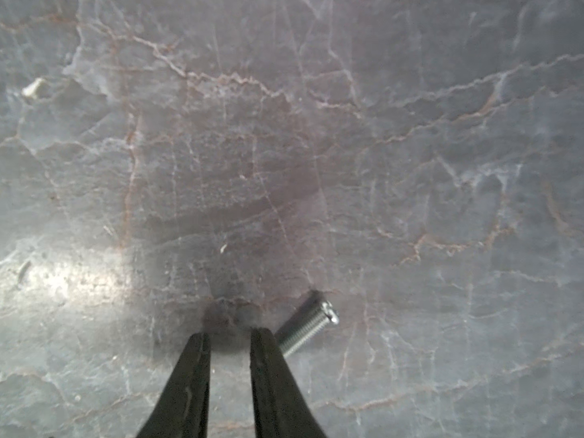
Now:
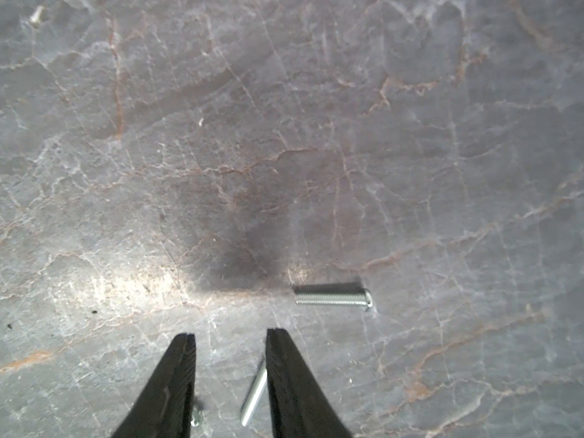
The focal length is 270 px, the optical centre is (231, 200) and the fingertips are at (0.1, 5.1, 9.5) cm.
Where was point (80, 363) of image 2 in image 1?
out of view
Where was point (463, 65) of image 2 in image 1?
[493, 234]
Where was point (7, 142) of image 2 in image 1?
out of view
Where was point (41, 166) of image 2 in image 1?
[6, 270]
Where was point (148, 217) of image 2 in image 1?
[139, 341]
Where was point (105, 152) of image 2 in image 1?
[98, 264]
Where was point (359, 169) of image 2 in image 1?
[378, 316]
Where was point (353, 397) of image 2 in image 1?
out of view
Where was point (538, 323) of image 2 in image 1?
out of view
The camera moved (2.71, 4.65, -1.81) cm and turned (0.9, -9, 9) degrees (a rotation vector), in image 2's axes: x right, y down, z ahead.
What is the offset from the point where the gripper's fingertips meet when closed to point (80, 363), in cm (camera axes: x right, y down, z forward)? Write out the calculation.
Match in image 1: out of view, so can't triangulate
Estimated depth ≈ 13.5 cm
Right of the camera ≈ -7.6 cm
Down from the camera ≈ 7.6 cm
From the fingertips = (right, down, depth) − fingertips = (-7.6, 7.6, 13.5) − (0.1, 5.1, 9.5) = (-7.7, 2.5, 4.0) cm
Between the fingers? no
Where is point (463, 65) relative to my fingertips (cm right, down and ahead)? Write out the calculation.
Match in image 1: (493, 234)
Lens distortion: small
Corrected for the turn = (493, 234) rotated by (-0.9, 9, -9) degrees = (595, 192)
Shift in x = 595 − 463 = 132 px
Pixels from centre = 595 − 231 = 364 px
Depth = (focal length × move right − pixels from centre × move ahead) / shift = (270 × 2.71 − 364 × (-1.81)) / 132 = (731.7 − (-658.84)) / 132 = 1390.54 / 132 = 10.5 cm
Right of the camera ≈ 9.1 cm
Down from the camera ≈ -4.9 cm
From the fingertips = (right, down, depth) − fingertips = (9.1, -4.9, 10.5) − (0.1, 5.1, 9.5) = (9.0, -10.0, 1.0) cm
Between the fingers? no
